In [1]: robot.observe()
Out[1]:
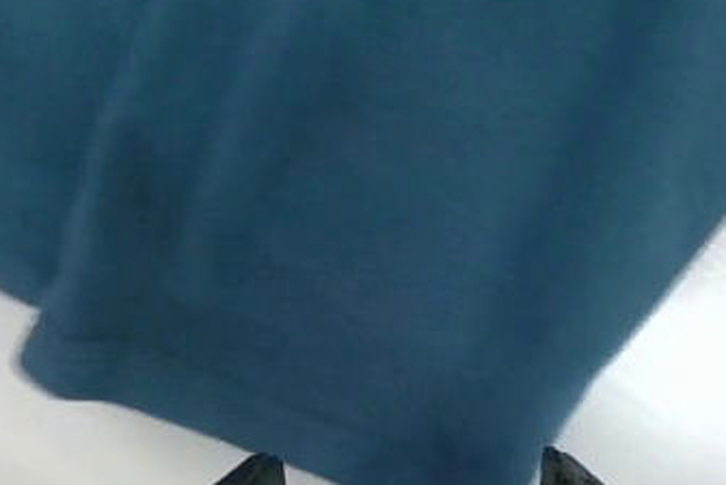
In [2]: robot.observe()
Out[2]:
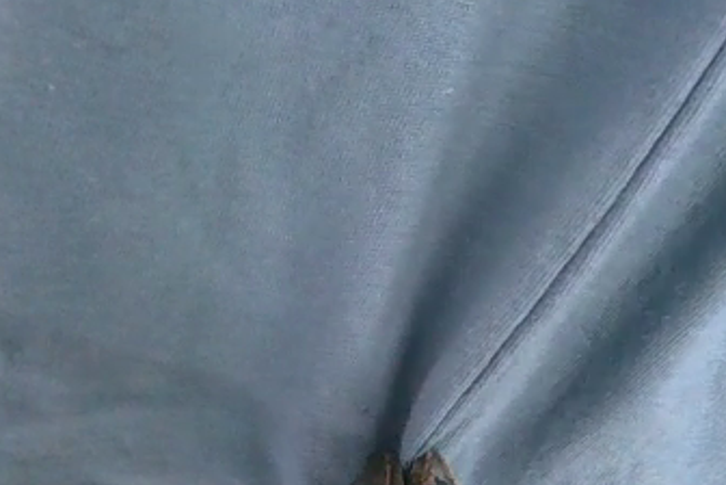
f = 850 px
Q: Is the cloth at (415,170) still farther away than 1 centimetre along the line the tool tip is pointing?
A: Yes.
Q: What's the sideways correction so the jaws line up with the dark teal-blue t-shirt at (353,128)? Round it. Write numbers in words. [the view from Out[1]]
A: One centimetre to the left.
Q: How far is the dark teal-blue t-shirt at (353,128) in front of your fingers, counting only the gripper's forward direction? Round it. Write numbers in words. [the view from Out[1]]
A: Six centimetres.
